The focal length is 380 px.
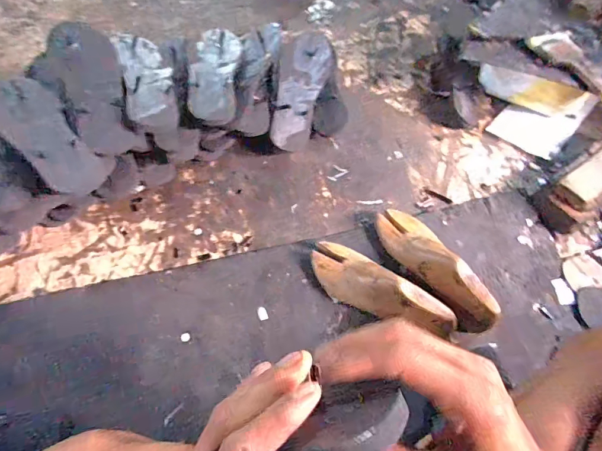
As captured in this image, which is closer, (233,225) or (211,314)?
(211,314)

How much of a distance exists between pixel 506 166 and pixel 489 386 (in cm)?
58.7

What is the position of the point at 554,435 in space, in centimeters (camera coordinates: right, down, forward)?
(23.9, 19.9, 36.3)

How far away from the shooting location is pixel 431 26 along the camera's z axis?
0.889m

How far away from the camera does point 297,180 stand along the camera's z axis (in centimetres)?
69.6

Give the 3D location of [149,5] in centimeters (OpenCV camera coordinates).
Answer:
(-37.8, -55.1, 95.9)

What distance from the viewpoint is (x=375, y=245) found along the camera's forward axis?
63.6cm

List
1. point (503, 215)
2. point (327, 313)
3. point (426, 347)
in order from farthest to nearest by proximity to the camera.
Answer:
1. point (503, 215)
2. point (327, 313)
3. point (426, 347)

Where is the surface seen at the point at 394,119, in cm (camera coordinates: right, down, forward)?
(18.1, -20.4, 74.1)

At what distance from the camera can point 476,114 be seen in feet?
2.430

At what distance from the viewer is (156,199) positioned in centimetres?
69.9

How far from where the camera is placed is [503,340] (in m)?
0.554

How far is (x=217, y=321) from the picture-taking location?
591 millimetres

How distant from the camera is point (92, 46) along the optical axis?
57.3cm

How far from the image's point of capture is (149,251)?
654 millimetres

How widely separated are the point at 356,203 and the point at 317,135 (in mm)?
159

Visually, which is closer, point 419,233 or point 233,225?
point 419,233

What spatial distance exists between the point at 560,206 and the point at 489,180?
11.5 cm

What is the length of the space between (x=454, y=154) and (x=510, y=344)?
34.1cm

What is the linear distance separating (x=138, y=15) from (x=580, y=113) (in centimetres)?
99.2

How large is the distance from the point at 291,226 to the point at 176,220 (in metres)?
0.204

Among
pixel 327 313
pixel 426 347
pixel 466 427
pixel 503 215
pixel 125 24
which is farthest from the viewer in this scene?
pixel 125 24

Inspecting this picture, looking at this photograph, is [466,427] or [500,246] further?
[500,246]
